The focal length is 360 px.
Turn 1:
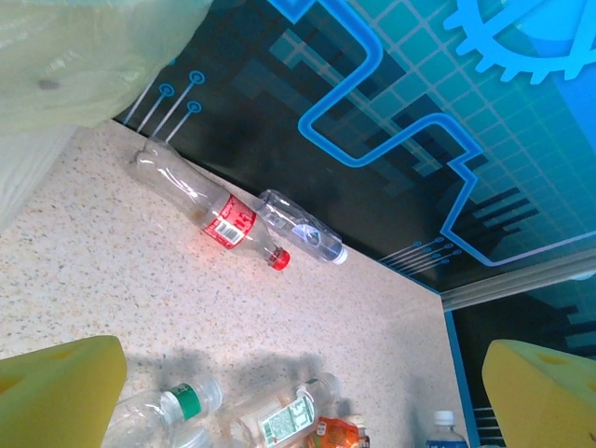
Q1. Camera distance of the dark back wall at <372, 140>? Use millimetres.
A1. 497 millimetres.

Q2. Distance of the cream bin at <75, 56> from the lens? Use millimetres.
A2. 125 millimetres.

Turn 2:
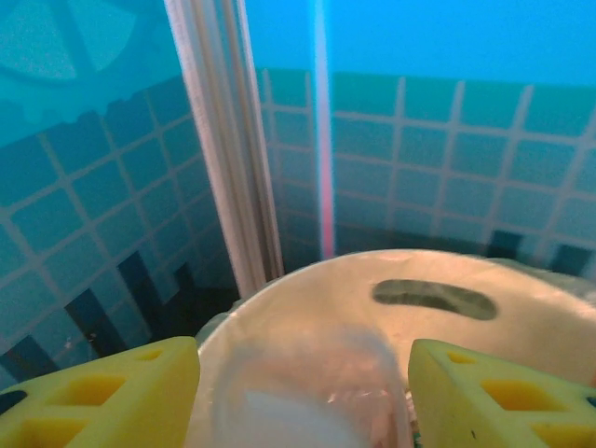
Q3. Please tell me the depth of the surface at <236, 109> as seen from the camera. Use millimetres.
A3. 307 millimetres.

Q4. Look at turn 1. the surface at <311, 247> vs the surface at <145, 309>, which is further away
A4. The surface at <311, 247>.

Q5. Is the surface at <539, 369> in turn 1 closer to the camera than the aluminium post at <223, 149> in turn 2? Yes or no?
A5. Yes.

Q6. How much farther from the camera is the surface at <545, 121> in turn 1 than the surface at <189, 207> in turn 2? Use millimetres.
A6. 151 millimetres.

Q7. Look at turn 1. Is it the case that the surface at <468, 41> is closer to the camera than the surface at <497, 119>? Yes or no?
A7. Yes.

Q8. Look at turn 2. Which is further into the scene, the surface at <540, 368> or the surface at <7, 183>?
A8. The surface at <540, 368>.

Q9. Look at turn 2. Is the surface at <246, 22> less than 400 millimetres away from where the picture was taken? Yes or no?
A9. Yes.

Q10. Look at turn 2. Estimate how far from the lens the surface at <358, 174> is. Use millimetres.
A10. 304 millimetres.

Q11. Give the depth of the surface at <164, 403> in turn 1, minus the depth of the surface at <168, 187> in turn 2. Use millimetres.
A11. 46 millimetres.

